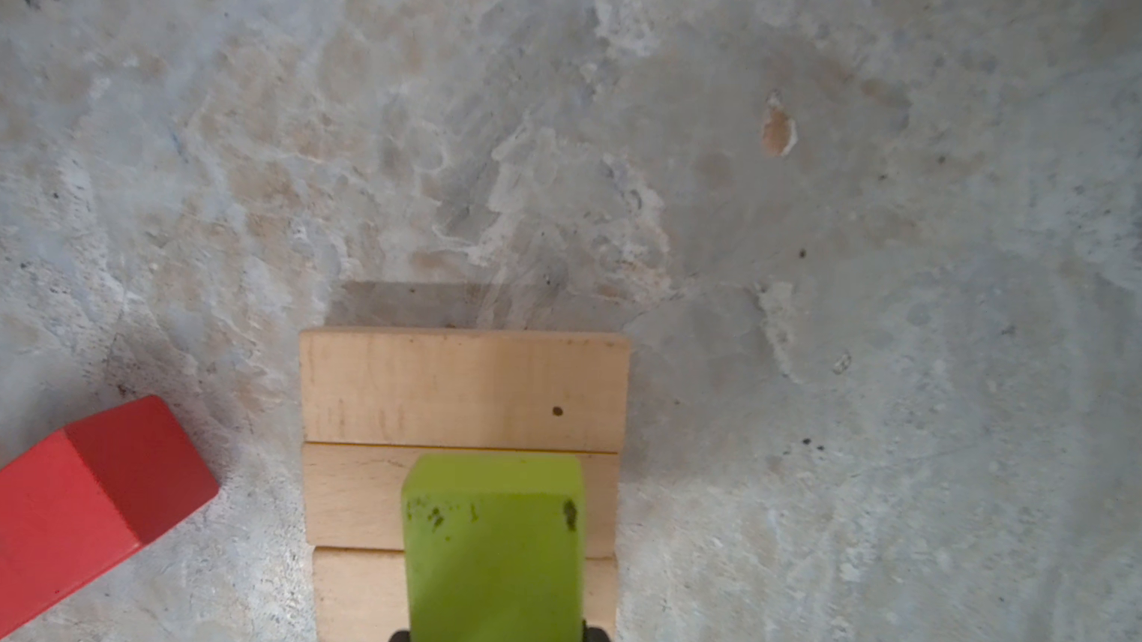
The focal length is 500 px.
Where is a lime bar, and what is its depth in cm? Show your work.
Location: (494, 529)
Edge pixels: (410, 620), (582, 620)
Apparent size = 582 - 410 = 172 px
Real size ≈ 2.9 cm
Distance = focal length · real size / apparent size = 500 · 2.9 / 172 = 8.4 cm
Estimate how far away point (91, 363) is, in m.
0.134
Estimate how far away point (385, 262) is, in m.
0.125
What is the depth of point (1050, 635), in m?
0.134
